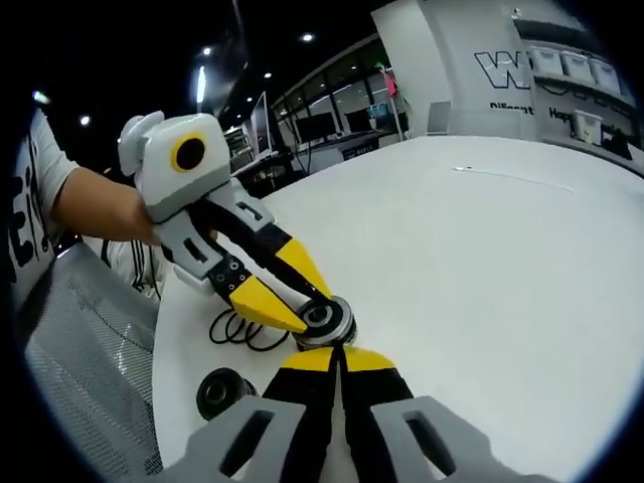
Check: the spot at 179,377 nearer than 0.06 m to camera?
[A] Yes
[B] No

B

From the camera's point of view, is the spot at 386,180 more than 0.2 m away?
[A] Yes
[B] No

A

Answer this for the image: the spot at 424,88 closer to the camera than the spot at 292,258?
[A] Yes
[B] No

B

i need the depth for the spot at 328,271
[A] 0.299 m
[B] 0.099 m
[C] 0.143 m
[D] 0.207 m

D

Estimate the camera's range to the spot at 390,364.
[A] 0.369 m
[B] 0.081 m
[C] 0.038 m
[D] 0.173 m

B

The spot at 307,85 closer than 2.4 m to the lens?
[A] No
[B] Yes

A

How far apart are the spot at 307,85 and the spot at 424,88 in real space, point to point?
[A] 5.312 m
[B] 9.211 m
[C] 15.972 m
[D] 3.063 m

D

